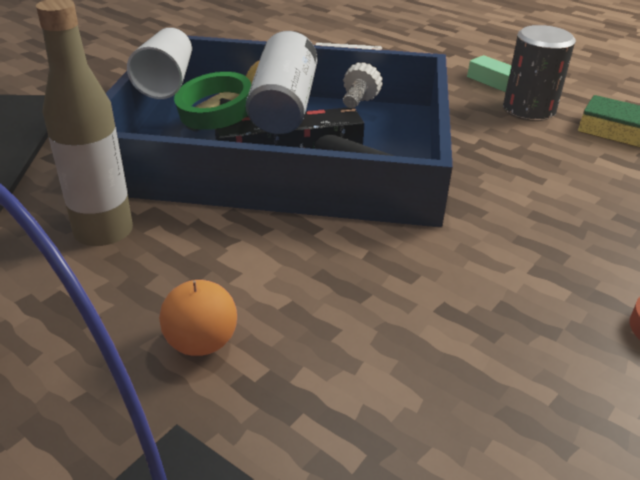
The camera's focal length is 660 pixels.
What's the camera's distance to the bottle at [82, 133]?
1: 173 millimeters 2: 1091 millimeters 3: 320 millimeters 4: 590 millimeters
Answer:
4: 590 millimeters
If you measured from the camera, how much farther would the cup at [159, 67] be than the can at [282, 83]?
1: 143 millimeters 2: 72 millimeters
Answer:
1: 143 millimeters
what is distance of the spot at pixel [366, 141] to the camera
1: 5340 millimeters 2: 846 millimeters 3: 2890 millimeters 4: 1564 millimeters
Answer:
2: 846 millimeters
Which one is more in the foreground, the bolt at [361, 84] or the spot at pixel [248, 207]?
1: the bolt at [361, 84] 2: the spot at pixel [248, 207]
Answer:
2: the spot at pixel [248, 207]
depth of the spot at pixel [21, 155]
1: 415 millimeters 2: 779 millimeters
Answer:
2: 779 millimeters
